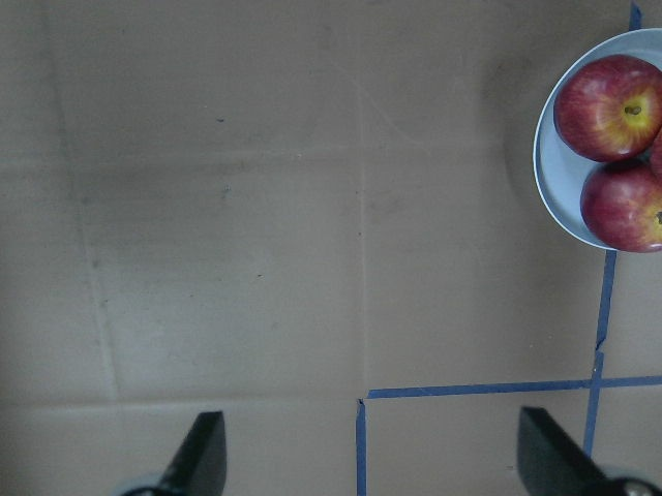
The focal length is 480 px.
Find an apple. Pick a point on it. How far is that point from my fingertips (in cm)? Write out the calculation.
Where the fingertips would meet: pixel (368, 422), depth: about 16.0 cm
Apple: pixel (607, 107), depth: about 34.4 cm
Ahead = object depth - fingertip depth = 34.4 - 16.0 = 18.4 cm
Right of the fingertips: about 18.6 cm
Down from the fingertips: about -16.0 cm
Total distance = sqrt(ahead^2 + right^2 + down^2) = sqrt(18.4^2 + 18.6^2 + (-16.0)^2) = 30.7 cm
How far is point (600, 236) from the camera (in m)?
0.40
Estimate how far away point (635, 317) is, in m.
0.46
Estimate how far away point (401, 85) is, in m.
0.40
